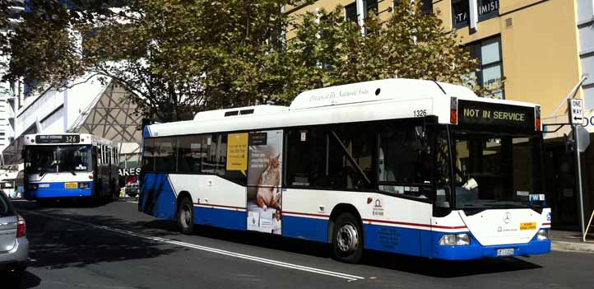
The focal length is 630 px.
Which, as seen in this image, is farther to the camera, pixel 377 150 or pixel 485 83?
pixel 485 83

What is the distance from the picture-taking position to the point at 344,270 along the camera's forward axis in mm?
10094

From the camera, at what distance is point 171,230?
1683 cm

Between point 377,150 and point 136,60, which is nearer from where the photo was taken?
point 377,150

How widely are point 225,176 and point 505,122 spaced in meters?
6.61

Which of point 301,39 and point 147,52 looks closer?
point 301,39

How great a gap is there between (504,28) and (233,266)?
13023mm

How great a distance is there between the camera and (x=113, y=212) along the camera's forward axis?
23.8 metres

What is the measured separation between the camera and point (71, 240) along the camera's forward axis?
1448cm

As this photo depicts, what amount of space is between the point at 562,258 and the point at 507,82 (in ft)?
28.6

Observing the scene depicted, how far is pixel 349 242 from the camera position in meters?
10.8

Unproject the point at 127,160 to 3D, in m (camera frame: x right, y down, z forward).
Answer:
(-16.72, 1.55, 62.34)

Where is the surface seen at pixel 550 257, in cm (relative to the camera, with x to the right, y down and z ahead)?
(484, 215, 1202)

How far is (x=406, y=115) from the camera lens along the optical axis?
9.75 meters

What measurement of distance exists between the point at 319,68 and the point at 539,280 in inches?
487

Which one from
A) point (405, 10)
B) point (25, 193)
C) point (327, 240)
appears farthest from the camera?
point (25, 193)

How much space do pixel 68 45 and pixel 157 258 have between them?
57.9 ft

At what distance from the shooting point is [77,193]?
25.1m

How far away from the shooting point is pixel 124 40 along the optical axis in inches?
1024

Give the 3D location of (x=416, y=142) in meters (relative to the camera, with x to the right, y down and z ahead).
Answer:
(1.81, -0.02, 9.52)

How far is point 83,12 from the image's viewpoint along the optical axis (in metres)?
10.4

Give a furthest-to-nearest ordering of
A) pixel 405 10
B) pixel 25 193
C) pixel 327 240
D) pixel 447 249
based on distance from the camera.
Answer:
pixel 25 193 > pixel 405 10 > pixel 327 240 > pixel 447 249

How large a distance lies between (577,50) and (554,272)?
30.9 ft
